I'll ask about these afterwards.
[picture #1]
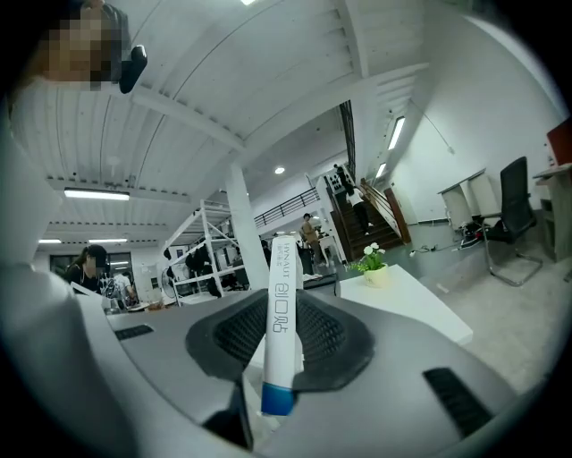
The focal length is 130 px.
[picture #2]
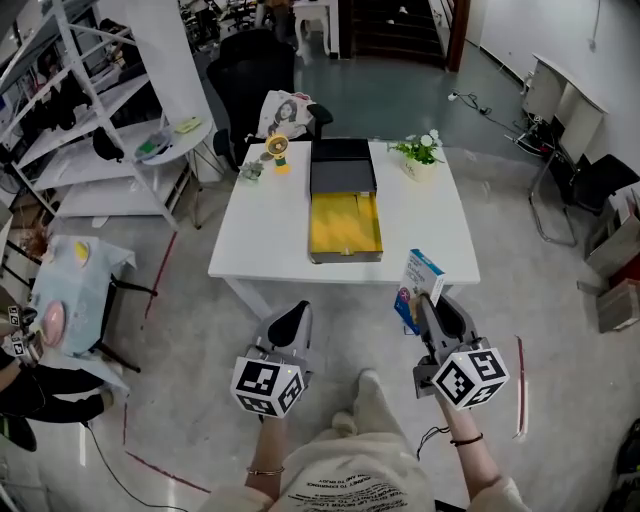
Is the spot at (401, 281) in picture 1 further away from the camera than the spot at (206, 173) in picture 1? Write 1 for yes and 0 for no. 0
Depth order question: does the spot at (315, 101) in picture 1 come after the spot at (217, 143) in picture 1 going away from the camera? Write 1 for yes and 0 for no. 0
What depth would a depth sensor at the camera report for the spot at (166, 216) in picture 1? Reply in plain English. Depth: 328cm.
